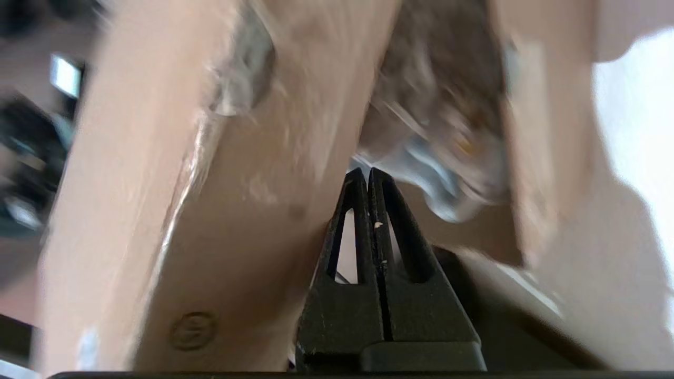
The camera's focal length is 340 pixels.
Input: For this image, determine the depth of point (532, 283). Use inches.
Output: about 17.0 inches
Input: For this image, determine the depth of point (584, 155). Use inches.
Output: about 10.3 inches
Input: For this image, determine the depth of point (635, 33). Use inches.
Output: about 8.1 inches
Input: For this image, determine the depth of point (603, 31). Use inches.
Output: about 8.6 inches
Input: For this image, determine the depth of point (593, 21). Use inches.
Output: about 8.6 inches
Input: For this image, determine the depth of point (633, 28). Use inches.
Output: about 8.1 inches
